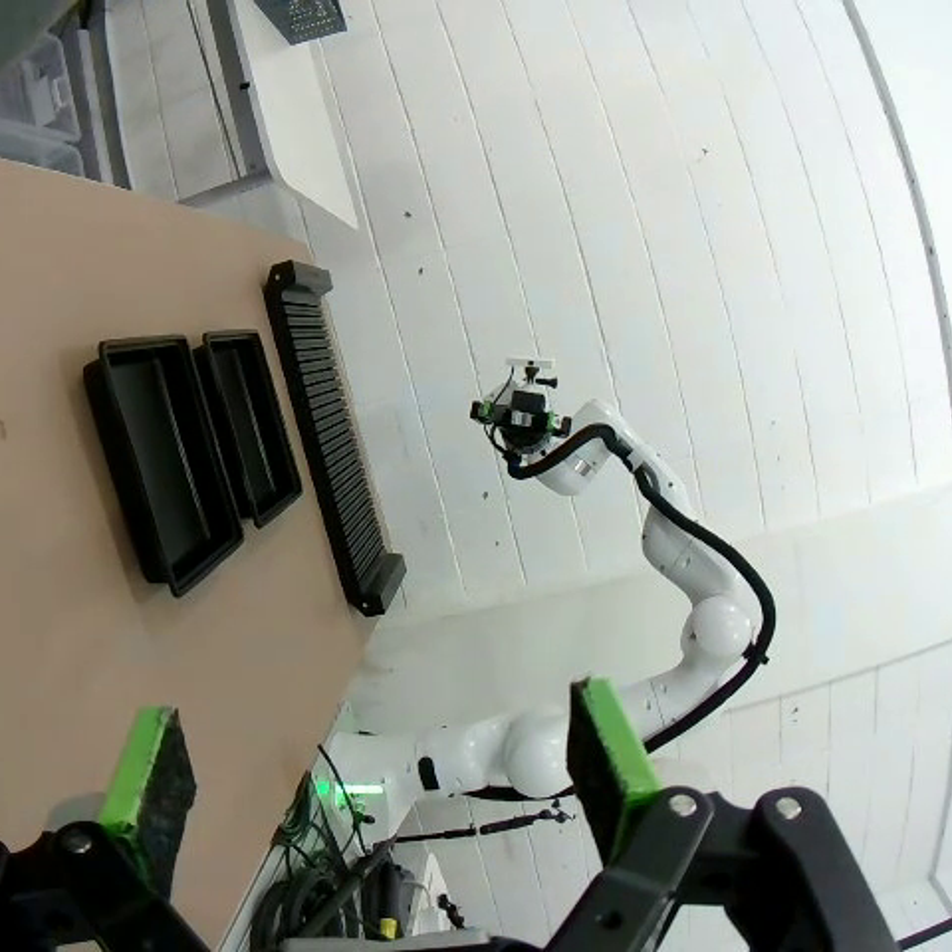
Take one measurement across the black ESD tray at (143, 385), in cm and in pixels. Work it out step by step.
True size ≈ 18.9 cm
Opposite edges: (129, 340), (199, 580)
Size in pixels = √((199 − 129)² + (580 − 340)²) = 250 px
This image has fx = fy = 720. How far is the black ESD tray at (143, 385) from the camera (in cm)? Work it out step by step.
Distance = focal length × true size ÷ size in pixels = 720 × 18.9 ÷ 250 = 54.4 cm
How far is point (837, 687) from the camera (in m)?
2.046
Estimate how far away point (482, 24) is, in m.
1.842
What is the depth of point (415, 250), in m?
2.022
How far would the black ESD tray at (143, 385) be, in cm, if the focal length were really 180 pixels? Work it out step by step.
Distance = focal length × true size ÷ size in pixels = 180 × 18.9 ÷ 250 = 13.6 cm
